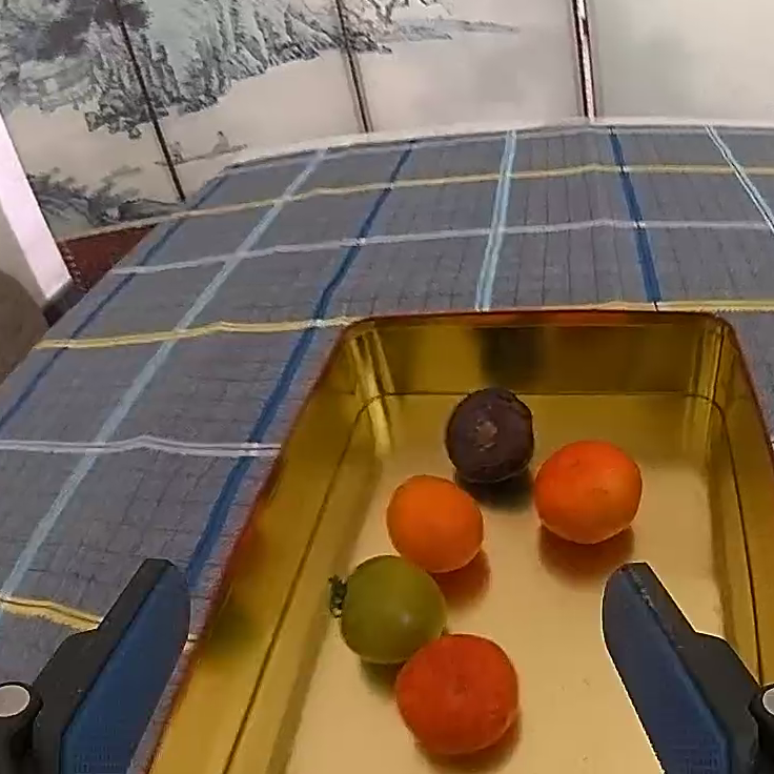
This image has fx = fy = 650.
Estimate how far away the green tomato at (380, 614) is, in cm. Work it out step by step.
Real size ~ 3.6 cm
Endpoints: (344, 641), (431, 577)
Apparent size = sqrt((431 - 344)**2 + (641 - 577)**2) = 108 px
Depth = focal length * real size / apparent size = 650 * 3.6 / 108 = 21.7 cm
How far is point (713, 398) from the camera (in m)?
0.27
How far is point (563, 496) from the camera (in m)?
0.23
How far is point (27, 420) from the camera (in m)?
0.38
